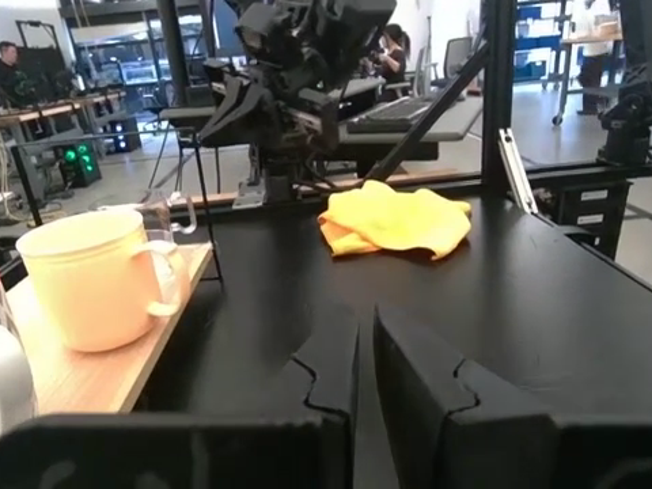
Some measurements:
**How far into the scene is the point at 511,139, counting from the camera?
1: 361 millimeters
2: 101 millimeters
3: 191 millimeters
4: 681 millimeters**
4

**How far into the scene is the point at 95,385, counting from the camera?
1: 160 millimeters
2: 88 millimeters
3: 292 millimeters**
3

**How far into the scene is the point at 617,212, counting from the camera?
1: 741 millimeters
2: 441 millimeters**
1

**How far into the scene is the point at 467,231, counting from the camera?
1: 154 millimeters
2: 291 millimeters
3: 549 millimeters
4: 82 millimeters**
3

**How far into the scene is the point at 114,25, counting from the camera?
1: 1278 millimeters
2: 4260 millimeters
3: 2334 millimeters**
2

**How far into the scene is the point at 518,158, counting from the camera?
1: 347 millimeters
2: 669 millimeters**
2

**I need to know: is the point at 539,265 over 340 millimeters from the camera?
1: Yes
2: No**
1

